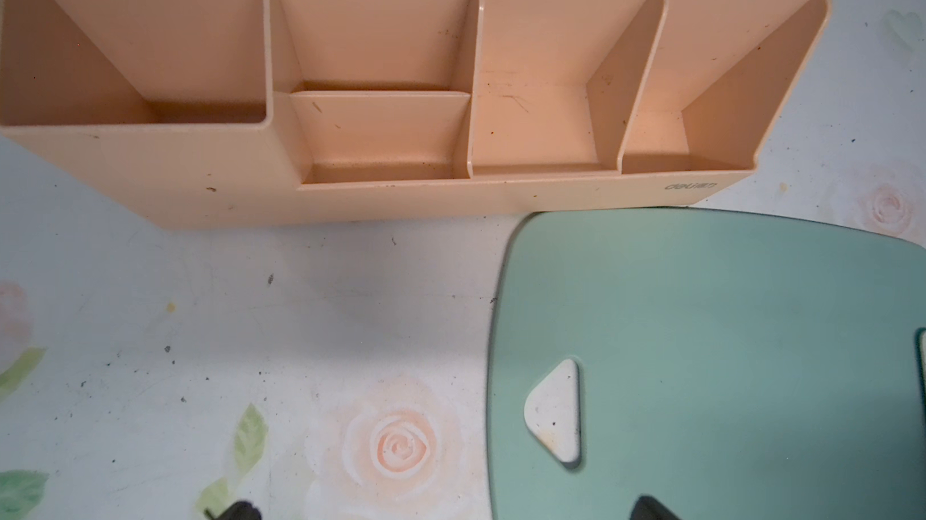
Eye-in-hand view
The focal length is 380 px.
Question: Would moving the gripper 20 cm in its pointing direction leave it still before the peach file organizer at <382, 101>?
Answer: No.

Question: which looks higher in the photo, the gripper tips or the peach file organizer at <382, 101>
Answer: The peach file organizer at <382, 101> is higher in the photo.

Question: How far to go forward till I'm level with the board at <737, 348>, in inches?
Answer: Around 5.4 in forward.

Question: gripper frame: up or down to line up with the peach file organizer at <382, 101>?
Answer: You'd move up.

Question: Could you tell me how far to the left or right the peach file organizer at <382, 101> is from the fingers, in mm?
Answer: Estimate: 29 mm to the left.

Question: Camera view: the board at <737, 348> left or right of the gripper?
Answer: The board at <737, 348>? right.

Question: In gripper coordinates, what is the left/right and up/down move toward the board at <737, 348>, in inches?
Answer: You'd move 7.3 in to the right and 2.4 in down.

